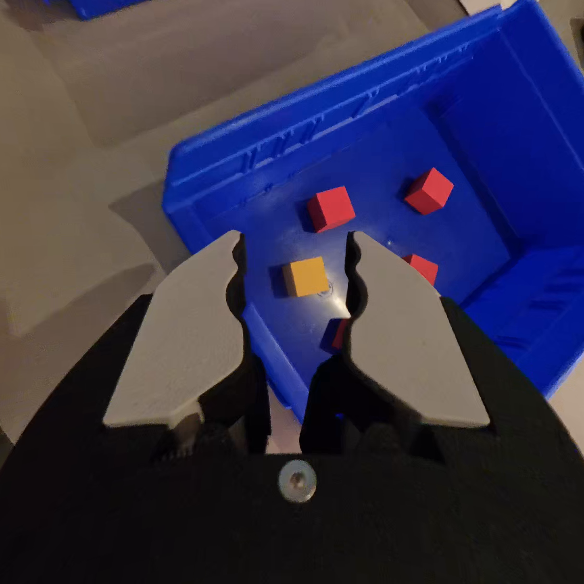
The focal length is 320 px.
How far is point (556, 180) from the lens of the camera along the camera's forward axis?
264 millimetres

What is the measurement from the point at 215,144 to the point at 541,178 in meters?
0.28

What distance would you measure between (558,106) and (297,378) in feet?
0.93

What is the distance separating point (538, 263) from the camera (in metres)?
0.29

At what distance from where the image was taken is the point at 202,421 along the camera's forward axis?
70mm

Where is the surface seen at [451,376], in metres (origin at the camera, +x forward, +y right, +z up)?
(0.073, 0.035, -0.018)

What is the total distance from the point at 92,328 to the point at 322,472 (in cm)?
21.3

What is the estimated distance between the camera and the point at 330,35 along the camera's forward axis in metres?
0.28

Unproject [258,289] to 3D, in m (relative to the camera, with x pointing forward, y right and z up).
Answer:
(0.248, -0.026, 0.004)

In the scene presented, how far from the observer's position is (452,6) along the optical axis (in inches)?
12.57

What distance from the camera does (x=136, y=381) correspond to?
0.236 ft

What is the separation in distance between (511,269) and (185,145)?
314 millimetres

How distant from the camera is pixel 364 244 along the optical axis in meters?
0.12

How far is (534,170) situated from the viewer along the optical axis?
0.27m

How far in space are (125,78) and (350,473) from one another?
291 mm

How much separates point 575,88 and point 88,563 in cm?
34.5

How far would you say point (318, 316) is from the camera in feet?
0.85

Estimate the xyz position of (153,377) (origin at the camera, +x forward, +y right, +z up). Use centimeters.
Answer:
(7.3, -3.0, -1.8)
